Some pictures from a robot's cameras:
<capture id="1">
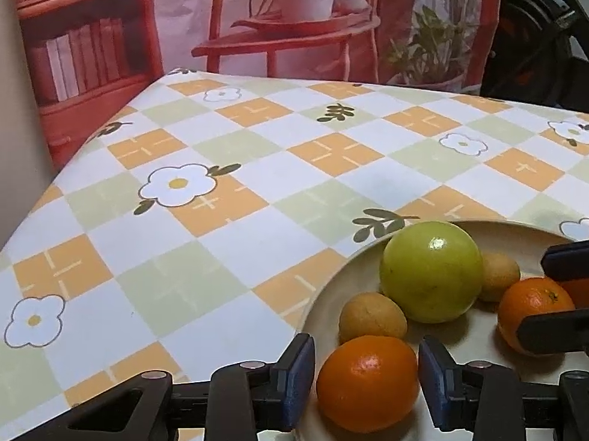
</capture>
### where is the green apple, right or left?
Right

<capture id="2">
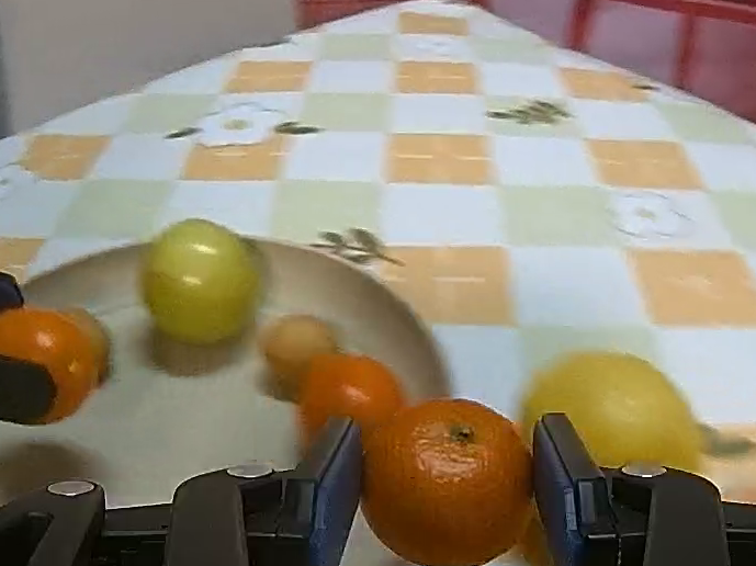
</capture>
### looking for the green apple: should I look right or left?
Left

